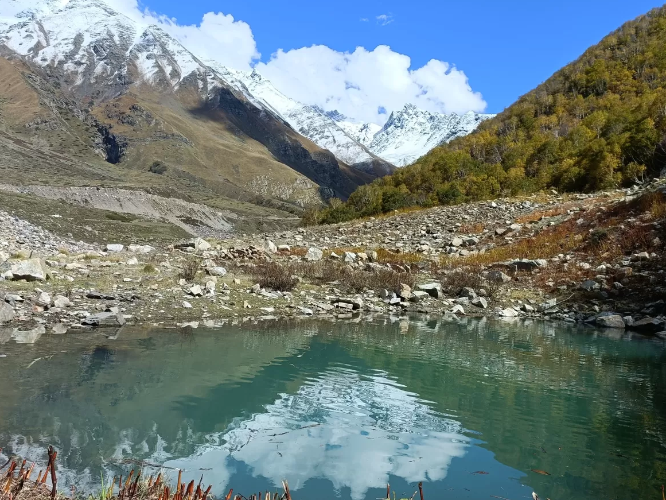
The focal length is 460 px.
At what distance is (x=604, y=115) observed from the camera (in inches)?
1199

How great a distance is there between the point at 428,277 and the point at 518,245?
494 cm

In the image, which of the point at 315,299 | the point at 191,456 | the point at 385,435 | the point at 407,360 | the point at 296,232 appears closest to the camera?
the point at 191,456

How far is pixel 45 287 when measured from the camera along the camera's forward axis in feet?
33.1

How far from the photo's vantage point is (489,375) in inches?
292

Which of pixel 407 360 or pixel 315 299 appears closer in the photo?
pixel 407 360

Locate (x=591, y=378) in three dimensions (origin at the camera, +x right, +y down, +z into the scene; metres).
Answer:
(4.04, 2.01, 7.42)

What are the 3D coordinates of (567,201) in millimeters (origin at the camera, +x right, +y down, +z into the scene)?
(11677, -2424, 23598)

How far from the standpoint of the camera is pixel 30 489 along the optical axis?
7.62ft

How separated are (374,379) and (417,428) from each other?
6.27 ft

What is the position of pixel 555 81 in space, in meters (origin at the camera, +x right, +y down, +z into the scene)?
(19.63, -14.85, 41.80)

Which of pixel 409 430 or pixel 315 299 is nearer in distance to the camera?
pixel 409 430

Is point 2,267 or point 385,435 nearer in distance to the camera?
point 385,435

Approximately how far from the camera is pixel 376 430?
4836 mm

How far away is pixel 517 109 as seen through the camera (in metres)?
40.5

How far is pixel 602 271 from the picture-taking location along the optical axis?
14.7 m

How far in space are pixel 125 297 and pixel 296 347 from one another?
4.50 m

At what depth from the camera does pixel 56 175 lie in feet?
254

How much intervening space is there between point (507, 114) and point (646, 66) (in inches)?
392

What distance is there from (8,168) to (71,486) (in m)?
88.0

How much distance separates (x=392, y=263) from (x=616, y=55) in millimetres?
35147

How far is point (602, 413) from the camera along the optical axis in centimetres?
578

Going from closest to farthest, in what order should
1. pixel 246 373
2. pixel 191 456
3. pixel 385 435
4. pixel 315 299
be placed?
pixel 191 456, pixel 385 435, pixel 246 373, pixel 315 299
